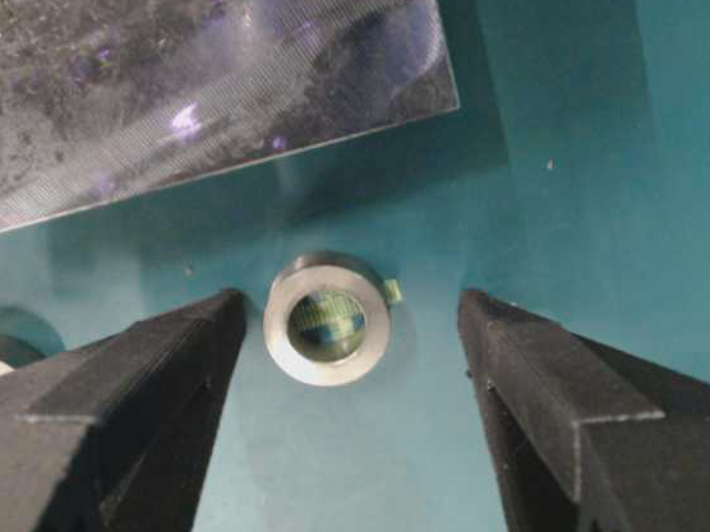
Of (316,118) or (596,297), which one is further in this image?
(596,297)

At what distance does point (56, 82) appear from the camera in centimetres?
13.3

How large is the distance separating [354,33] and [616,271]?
0.076 metres

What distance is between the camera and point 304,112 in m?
0.135

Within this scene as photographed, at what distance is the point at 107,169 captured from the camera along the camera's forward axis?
0.137 metres

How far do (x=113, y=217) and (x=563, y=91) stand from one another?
9.2 cm

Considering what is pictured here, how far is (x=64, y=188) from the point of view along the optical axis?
5.41 inches

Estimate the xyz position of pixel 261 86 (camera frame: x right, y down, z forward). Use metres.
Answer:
(-0.015, -0.029, 0.134)

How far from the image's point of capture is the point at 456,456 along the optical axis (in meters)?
0.182

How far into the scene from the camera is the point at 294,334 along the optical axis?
0.555 ft

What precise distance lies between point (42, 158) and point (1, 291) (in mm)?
45

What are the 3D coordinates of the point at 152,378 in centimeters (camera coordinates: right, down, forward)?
(-2.7, 1.5, 10.9)

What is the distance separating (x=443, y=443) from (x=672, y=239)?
0.064 m

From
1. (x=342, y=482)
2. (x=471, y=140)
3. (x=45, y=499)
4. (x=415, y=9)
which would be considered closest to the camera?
(x=45, y=499)

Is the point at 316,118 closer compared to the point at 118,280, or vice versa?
the point at 316,118

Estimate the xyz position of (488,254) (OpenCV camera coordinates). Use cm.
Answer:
(2.7, -0.2, 16.9)

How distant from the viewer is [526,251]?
169 mm

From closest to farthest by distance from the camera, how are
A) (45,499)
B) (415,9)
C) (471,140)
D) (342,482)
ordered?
(45,499) → (415,9) → (471,140) → (342,482)

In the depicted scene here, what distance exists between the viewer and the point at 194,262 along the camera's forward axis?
6.61 inches

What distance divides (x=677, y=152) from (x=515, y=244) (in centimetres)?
3.6

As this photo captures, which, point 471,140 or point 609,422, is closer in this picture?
point 609,422

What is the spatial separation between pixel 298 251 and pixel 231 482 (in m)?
0.055

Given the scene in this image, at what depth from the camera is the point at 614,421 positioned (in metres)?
0.090
